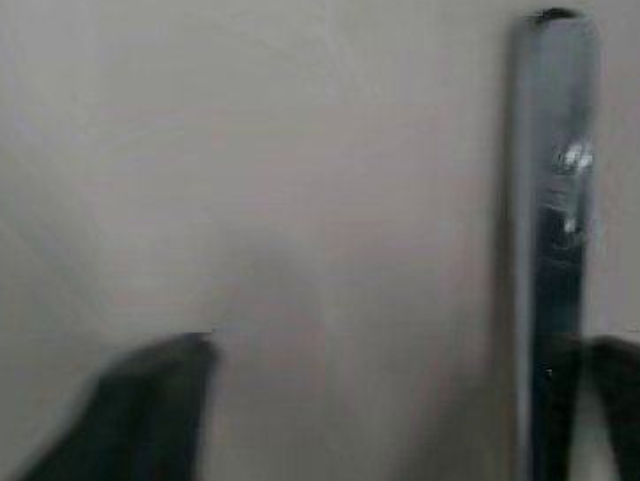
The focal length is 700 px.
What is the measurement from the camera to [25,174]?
0.334 ft

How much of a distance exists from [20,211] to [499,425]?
0.245 feet

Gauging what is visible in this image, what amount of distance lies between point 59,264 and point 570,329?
2.85 inches

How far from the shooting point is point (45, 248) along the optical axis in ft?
0.327

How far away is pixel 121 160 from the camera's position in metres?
0.104

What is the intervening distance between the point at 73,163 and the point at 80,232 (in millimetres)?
10

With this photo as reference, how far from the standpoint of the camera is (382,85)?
115mm

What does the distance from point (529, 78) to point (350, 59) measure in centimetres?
2.9

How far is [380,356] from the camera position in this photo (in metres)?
0.106

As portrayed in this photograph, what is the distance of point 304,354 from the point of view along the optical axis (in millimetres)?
103

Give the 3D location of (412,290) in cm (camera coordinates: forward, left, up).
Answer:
(10.6, -1.4, -0.8)

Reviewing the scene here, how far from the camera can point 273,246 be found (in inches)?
4.16

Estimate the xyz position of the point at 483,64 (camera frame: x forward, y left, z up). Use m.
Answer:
(0.110, -0.025, 0.027)

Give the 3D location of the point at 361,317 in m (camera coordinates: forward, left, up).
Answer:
(0.106, -0.006, -0.012)

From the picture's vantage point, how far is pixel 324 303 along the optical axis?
0.106m

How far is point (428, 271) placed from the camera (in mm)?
106

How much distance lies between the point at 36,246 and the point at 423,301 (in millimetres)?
57
